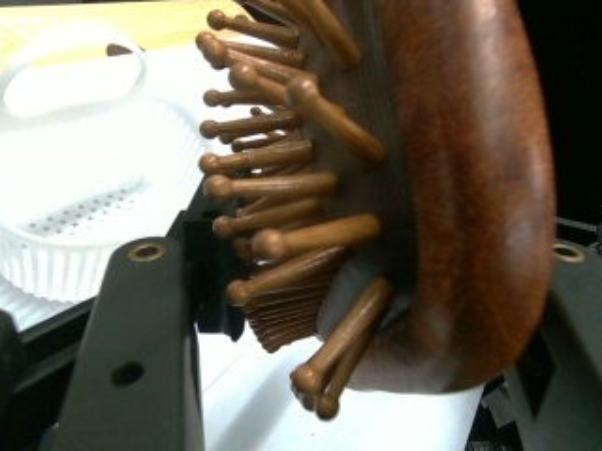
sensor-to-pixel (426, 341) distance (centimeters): 6.7
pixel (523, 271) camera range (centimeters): 5.6
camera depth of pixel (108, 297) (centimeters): 7.2
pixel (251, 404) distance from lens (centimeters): 28.9
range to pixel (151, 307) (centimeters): 7.0
